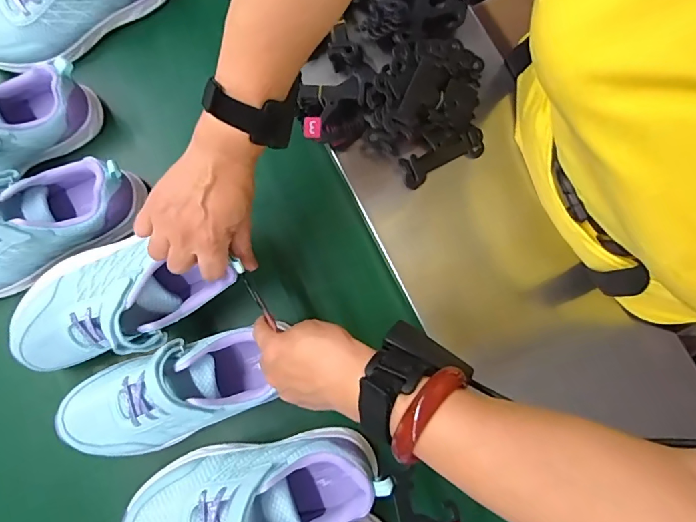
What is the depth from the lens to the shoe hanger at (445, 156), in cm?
51.0
